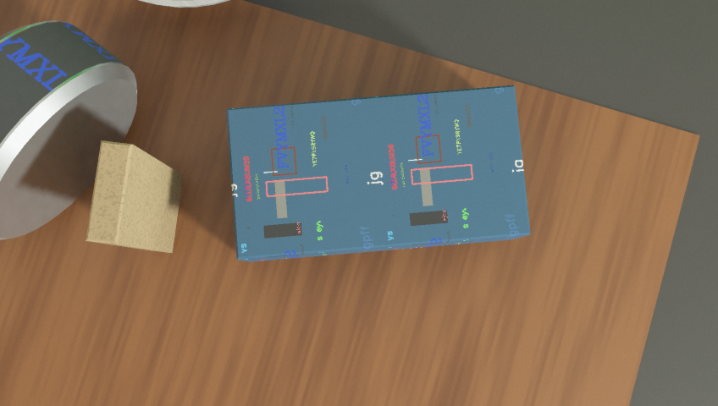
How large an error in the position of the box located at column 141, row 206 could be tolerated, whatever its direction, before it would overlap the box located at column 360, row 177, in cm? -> about 3 centimetres
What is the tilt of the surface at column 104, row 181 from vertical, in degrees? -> about 90°
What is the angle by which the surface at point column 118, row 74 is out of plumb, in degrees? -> about 12°
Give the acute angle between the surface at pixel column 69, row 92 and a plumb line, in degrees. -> about 36°
